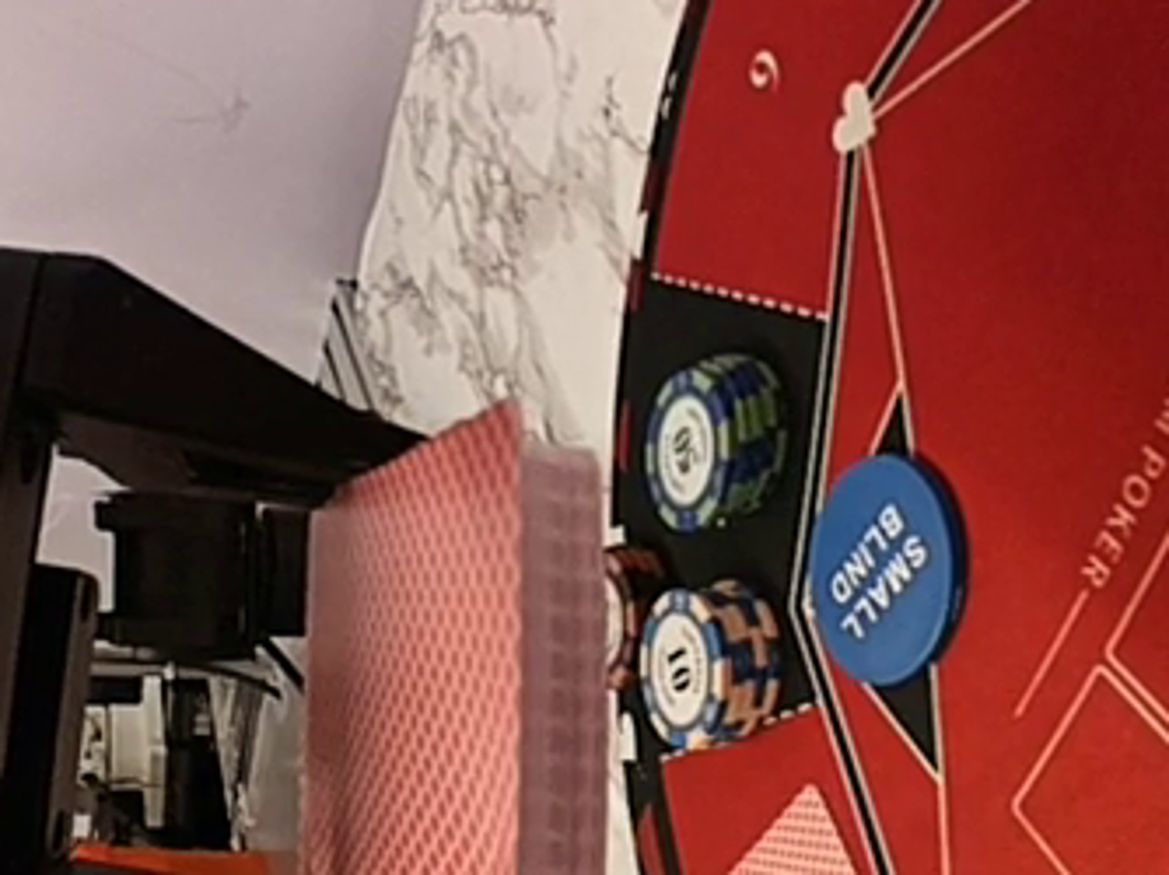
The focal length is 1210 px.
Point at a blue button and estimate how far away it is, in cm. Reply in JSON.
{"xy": [887, 537], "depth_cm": 24.0}
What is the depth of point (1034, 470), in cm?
20.7
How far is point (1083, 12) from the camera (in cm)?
20.1
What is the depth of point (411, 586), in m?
0.14
